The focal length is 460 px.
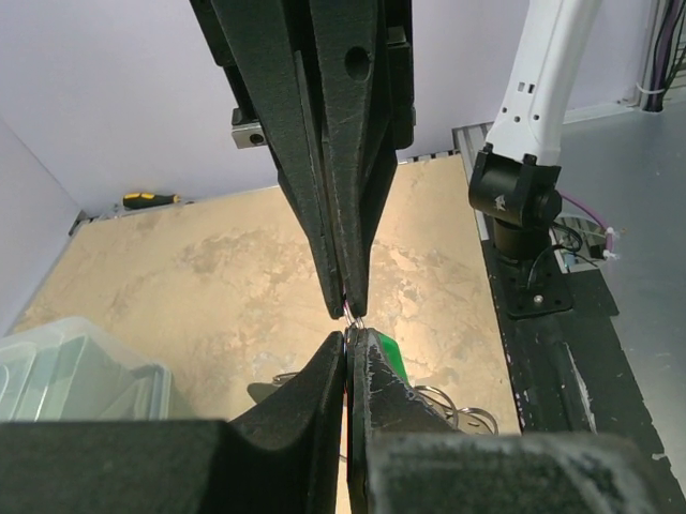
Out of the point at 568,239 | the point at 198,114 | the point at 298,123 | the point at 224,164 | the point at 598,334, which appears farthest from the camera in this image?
the point at 224,164

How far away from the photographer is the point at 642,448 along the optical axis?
371 millimetres

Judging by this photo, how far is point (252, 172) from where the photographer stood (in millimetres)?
863

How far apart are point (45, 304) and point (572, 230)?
78.5 cm

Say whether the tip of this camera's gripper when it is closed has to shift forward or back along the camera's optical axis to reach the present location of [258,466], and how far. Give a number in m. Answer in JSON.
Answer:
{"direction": "back", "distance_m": 0.105}

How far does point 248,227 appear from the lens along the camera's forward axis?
2.466 feet

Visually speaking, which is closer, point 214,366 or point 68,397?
point 68,397

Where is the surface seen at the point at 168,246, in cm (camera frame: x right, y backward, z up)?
(-28.2, -77.2, 1.6)

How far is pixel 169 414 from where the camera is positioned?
417 millimetres

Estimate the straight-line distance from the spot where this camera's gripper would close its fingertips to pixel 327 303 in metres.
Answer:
0.014

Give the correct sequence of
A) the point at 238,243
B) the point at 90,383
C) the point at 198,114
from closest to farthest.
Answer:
the point at 90,383, the point at 238,243, the point at 198,114

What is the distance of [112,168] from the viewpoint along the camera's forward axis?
87.8 cm

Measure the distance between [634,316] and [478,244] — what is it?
201 millimetres

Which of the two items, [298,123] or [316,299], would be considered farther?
[316,299]

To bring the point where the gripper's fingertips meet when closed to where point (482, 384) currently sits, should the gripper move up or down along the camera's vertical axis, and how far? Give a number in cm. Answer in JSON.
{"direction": "down", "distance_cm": 10.6}

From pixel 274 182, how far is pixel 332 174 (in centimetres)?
75.1

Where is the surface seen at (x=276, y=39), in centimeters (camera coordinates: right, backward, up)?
(-1.9, -13.2, 6.2)

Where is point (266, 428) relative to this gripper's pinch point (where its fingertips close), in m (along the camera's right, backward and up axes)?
(-0.016, 0.074, -0.002)

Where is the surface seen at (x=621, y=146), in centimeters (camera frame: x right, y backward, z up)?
(40.3, -63.5, 16.1)

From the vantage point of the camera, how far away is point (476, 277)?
55.4cm

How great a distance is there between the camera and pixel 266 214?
2.495 feet

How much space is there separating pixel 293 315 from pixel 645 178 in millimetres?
500

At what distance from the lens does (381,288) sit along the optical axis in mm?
585

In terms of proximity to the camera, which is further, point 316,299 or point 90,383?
point 316,299

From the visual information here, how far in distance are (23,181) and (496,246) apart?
79.8 centimetres

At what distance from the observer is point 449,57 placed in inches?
26.96

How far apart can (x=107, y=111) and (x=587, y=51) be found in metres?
0.767
